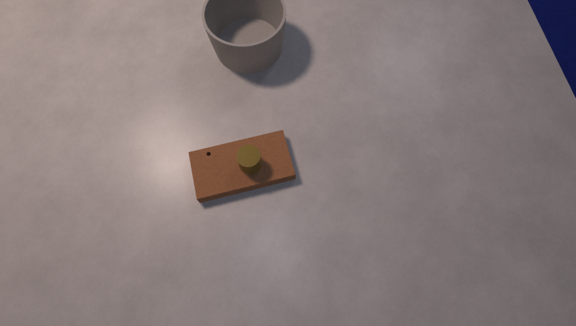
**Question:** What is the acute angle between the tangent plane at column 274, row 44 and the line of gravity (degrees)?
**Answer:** Approx. 5 degrees

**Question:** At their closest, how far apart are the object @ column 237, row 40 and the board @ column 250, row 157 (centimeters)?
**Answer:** Approx. 11.3 centimetres

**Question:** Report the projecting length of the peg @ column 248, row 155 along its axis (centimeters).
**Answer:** Approx. 2.9 centimetres

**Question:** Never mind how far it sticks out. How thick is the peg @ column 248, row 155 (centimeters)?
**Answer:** Approx. 3.2 centimetres

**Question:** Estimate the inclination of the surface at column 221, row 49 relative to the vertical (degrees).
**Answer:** Approx. 5 degrees

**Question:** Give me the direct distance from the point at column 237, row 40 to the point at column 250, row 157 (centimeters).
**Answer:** Approx. 22.6 centimetres

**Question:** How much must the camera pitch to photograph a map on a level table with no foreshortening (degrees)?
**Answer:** Approx. 21 degrees

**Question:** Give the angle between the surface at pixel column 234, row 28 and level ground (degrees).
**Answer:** Approx. 0 degrees

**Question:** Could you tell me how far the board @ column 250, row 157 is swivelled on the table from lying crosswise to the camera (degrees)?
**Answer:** Approx. 15 degrees

